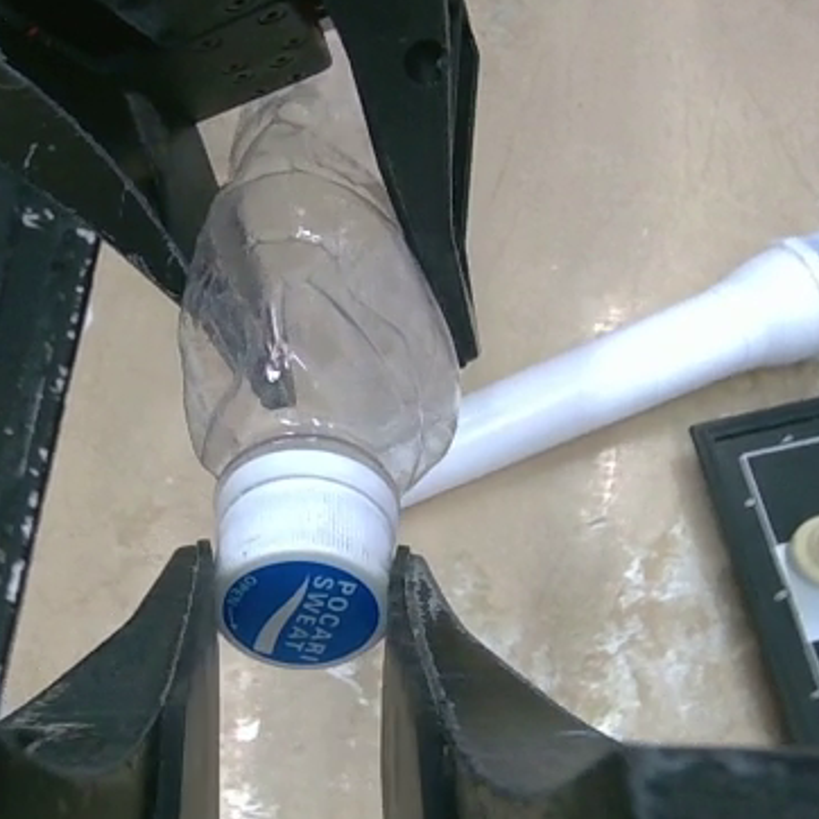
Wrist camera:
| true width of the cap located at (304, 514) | 1.1 inches |
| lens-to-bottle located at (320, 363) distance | 6.2 inches |
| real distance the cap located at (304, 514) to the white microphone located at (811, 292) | 10.6 inches |
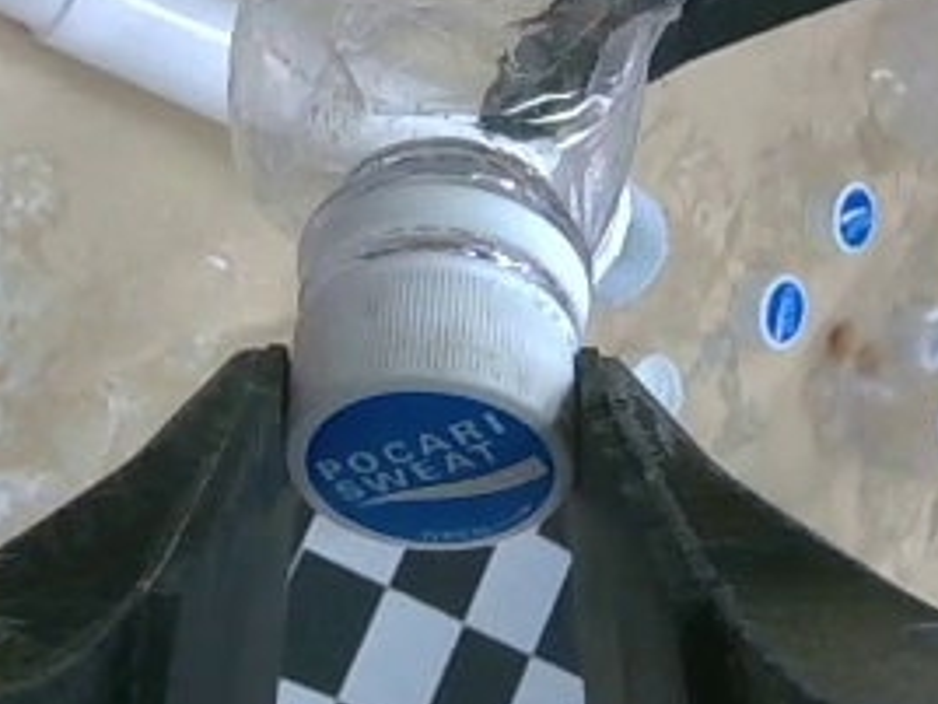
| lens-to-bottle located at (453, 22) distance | 6.1 inches |
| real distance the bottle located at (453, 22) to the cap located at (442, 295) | 1.5 inches |
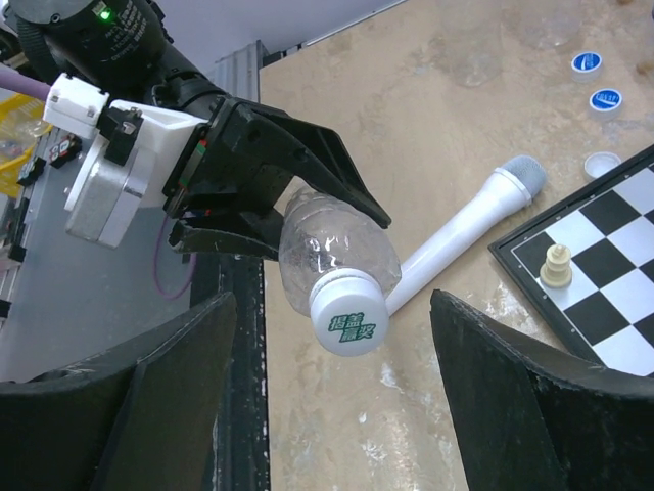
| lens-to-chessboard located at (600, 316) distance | 13.0 inches |
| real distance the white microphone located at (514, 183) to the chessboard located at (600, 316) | 5.4 inches |
